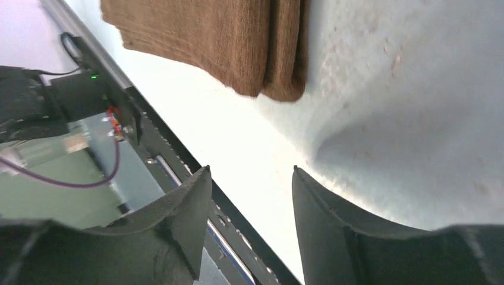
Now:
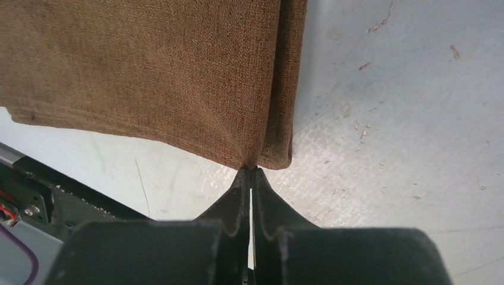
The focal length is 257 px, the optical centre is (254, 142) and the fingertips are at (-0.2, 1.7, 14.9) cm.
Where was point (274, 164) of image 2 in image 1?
[278, 92]
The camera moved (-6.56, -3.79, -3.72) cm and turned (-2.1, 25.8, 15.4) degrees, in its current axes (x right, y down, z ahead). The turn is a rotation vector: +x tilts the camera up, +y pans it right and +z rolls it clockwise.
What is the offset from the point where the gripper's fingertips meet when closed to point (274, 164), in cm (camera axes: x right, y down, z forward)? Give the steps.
In image 1: (278, 92)
Lens distortion: small
Without the rotation = (278, 92) rotated by (2.1, -25.8, -15.4) degrees = (142, 90)
Disparity in x = 142 − 274 = -132 px
Pixels from centre = 142 − 254 = -112 px
Depth = (focal length × move right − pixels from centre × move ahead) ÷ disparity = (257 × (-6.56) − (-112) × (-3.72)) ÷ (-132) = (-1685.92 − 416.64) ÷ (-132) = -2102.56 ÷ (-132) = 15.9 cm
Right of the camera = (x − centre x) × depth ÷ focal length = (274 − 254) × 15.9 ÷ 257 = 1.2 cm
Down from the camera = (y − centre y) × depth ÷ focal length = (164 − 142) × 15.9 ÷ 257 = 1.4 cm
From the fingertips = (right, down, depth) − fingertips = (1.2, 1.4, 15.9) − (-0.2, 1.7, 14.9) = (1.4, -0.3, 1.0) cm
Is that point where the fingertips would close? maybe
